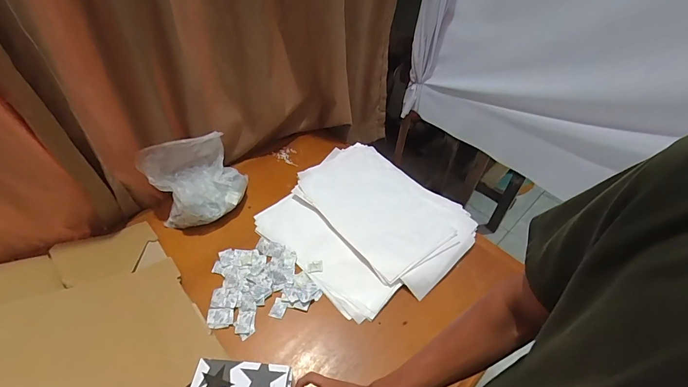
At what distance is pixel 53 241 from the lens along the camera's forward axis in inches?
29.35

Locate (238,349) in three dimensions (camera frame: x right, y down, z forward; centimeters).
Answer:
(-20.0, 29.5, 67.8)

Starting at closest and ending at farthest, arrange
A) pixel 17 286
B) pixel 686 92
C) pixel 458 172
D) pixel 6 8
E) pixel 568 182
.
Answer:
pixel 6 8 → pixel 17 286 → pixel 686 92 → pixel 568 182 → pixel 458 172

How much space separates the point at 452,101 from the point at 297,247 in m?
0.666

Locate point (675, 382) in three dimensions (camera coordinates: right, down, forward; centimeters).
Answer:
(17.5, 10.0, 18.9)

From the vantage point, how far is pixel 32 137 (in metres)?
0.609

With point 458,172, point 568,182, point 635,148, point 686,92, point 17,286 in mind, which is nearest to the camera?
point 17,286

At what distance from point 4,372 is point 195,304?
0.932 feet

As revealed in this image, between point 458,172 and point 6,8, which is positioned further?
point 458,172

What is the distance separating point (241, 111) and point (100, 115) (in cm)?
31.3

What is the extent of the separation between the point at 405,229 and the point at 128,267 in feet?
1.991

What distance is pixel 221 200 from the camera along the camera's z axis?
0.849 m

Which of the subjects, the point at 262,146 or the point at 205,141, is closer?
the point at 205,141

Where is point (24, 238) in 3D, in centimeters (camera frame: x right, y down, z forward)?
(-62.3, 8.9, 69.8)

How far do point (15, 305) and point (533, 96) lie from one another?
1185mm

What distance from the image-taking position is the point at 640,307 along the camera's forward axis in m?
0.226

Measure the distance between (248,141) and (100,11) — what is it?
45.9cm

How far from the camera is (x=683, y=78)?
76.2cm

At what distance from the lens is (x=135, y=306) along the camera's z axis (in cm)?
68.7

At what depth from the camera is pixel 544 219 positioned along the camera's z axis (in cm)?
39.5

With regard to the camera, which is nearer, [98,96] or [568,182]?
[98,96]

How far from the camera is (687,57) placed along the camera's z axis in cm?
75.7

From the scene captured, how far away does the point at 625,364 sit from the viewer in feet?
0.711
